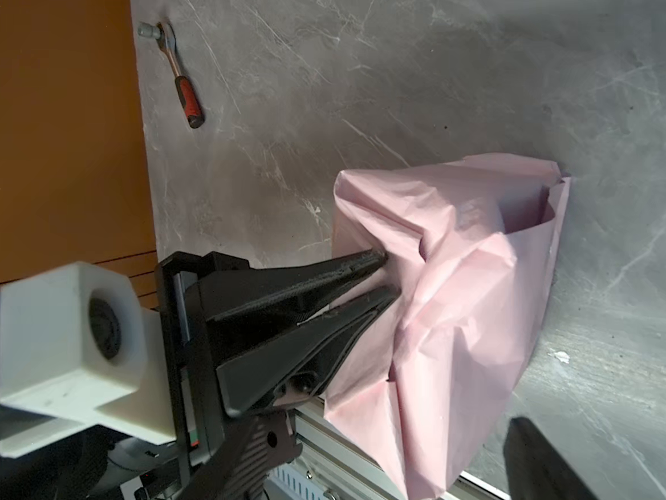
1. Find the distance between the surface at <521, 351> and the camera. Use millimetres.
177 millimetres
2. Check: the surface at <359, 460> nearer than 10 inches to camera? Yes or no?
no
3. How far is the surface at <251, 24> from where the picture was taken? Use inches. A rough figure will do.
16 inches
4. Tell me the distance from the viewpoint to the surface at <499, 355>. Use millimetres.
170 millimetres
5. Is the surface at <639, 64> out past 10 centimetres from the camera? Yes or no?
yes
